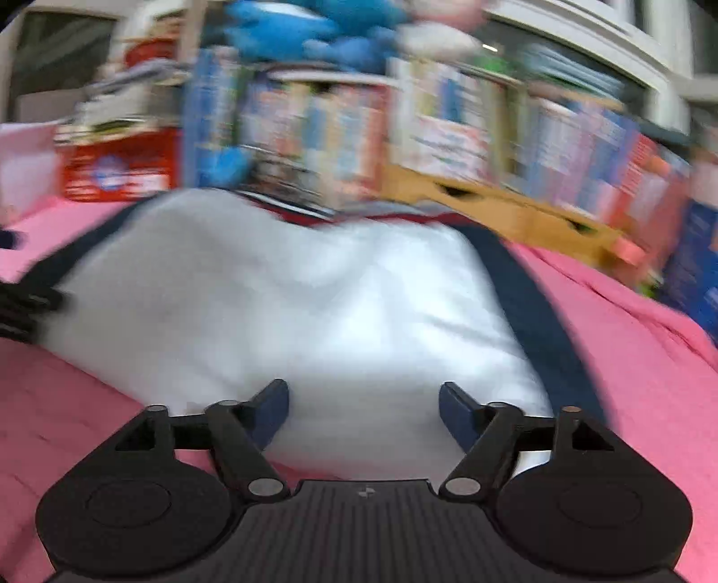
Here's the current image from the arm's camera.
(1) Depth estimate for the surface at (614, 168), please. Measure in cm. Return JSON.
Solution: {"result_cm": 46.6}
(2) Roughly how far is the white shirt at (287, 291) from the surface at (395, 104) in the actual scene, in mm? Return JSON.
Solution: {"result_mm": 430}
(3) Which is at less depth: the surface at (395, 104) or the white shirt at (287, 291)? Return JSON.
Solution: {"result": "white shirt at (287, 291)"}
